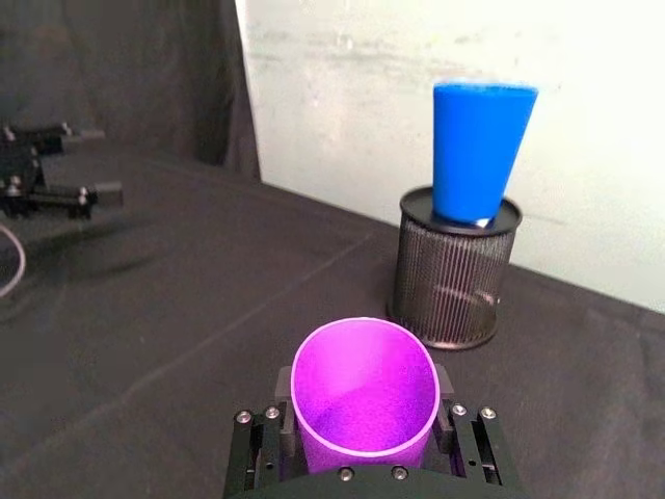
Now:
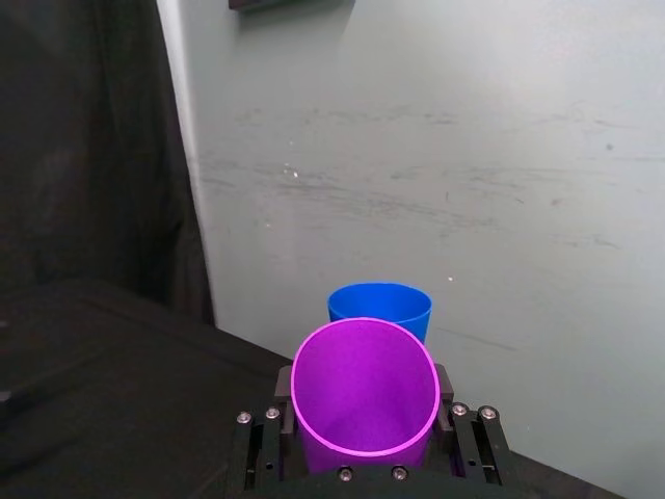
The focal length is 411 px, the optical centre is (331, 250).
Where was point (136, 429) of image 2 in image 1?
[216, 250]
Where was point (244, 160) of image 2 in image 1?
[295, 30]
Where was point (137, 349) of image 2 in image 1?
[204, 197]
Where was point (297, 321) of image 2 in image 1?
[342, 202]
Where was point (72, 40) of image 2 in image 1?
out of view
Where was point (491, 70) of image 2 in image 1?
out of view
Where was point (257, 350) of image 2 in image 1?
[317, 203]
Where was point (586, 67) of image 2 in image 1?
out of view
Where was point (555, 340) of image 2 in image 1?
[609, 213]
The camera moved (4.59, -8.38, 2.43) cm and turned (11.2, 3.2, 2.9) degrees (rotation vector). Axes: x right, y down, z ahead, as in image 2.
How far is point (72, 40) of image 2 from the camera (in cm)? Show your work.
Match in image 1: out of view, so can't triangulate
Depth by eye ≈ 73.0 cm
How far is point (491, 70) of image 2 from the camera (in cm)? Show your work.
Match in image 1: out of view, so can't triangulate
Depth by eye ≈ 53.6 cm
